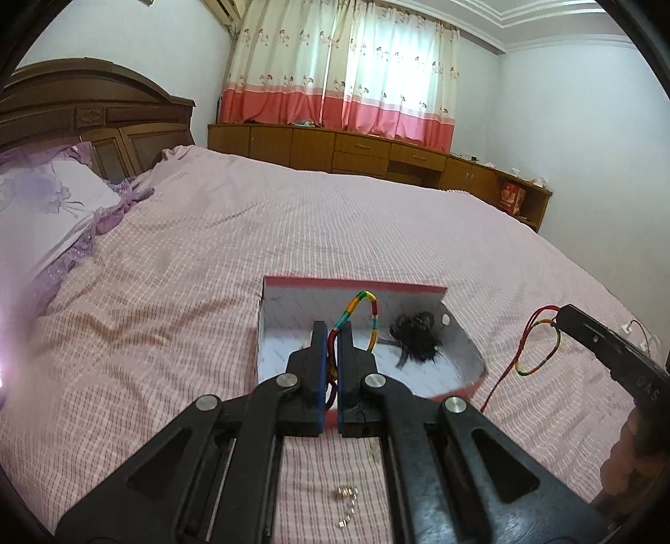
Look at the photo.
[INFO] more distant of point (233, 160) / point (204, 230): Point (233, 160).
[INFO] point (251, 195) compared to point (163, 118), nearer: Point (251, 195).
[INFO] farther one between point (221, 100) and point (271, 420): Point (221, 100).
